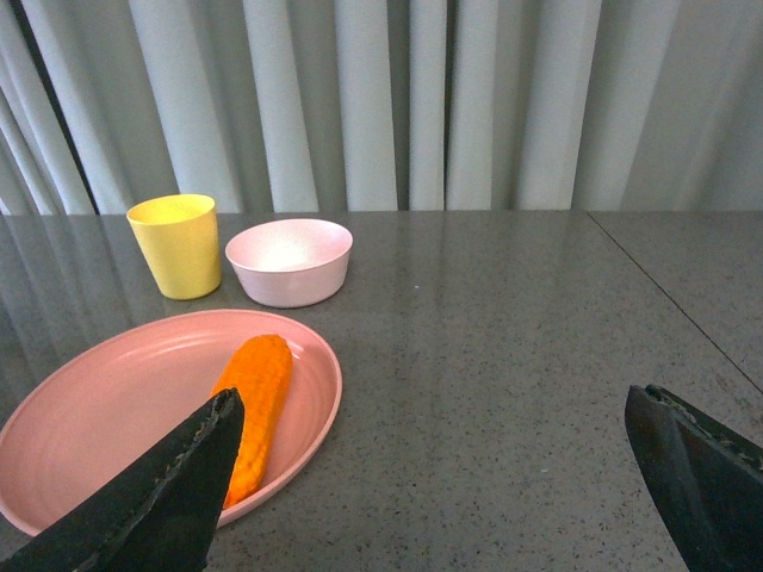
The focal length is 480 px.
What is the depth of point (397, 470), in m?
0.278
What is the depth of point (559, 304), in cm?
44.1
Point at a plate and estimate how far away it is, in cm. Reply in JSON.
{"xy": [121, 396], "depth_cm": 33.0}
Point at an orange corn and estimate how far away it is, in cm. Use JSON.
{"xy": [258, 370], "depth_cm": 30.5}
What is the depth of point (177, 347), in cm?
37.3
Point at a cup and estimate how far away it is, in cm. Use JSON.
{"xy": [175, 225], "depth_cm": 40.4}
